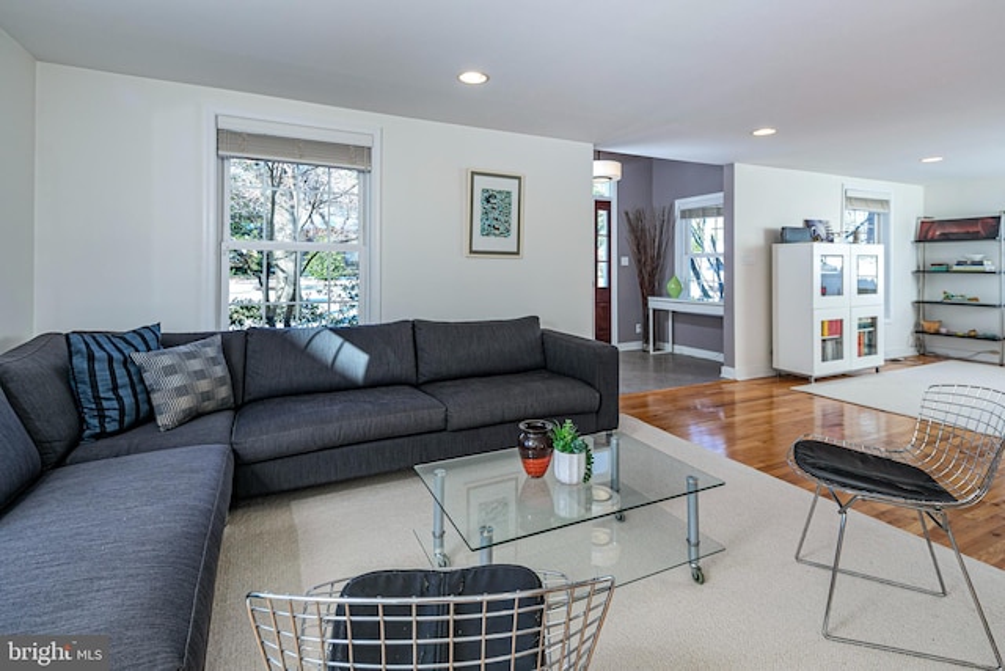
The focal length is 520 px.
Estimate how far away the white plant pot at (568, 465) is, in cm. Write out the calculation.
Edges: (568, 452), (568, 485)
Physical size ~ 12.1 cm
Size in pixels = 485 - 452 = 33 px
Depth = focal length * physical size / size in pixels = 520 * 12.1 / 33 = 190.7 cm
